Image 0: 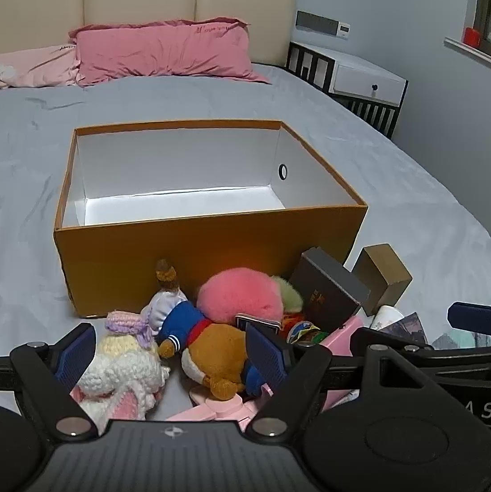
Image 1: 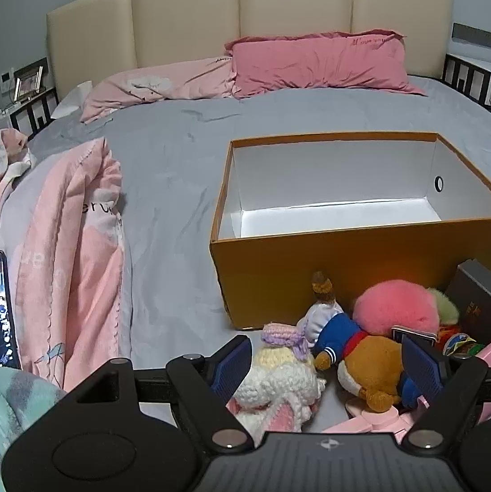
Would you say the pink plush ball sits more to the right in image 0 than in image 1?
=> no
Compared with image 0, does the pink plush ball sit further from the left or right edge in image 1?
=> left
